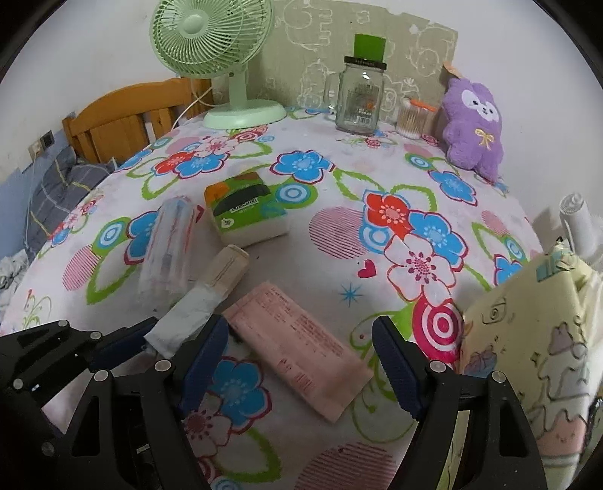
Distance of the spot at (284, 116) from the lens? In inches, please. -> 15.7 inches
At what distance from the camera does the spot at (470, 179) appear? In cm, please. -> 29.5 centimeters
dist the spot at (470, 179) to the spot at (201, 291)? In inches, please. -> 16.2 inches
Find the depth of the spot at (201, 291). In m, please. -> 0.134 meters
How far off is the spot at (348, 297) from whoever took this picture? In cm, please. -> 15.6 centimeters
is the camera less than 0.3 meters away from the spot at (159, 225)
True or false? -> true
